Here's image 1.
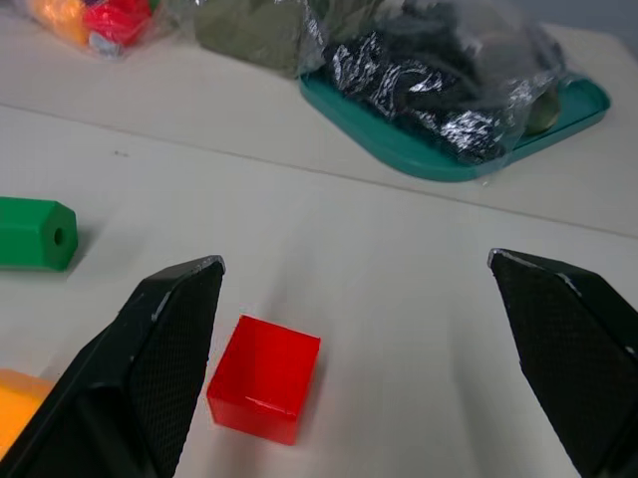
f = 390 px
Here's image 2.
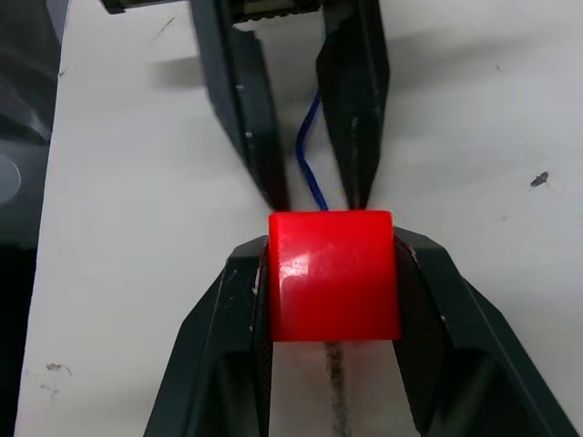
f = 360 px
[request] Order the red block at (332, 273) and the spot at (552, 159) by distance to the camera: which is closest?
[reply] The red block at (332, 273).
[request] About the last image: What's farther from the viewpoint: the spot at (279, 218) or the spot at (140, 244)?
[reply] The spot at (140, 244).
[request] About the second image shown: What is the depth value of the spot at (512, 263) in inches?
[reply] 4 inches.
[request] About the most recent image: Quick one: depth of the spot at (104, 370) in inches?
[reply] 4 inches.
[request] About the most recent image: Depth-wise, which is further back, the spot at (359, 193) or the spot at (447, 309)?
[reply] The spot at (359, 193).
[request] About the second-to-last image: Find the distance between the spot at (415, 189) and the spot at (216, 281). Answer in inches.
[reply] 7 inches.
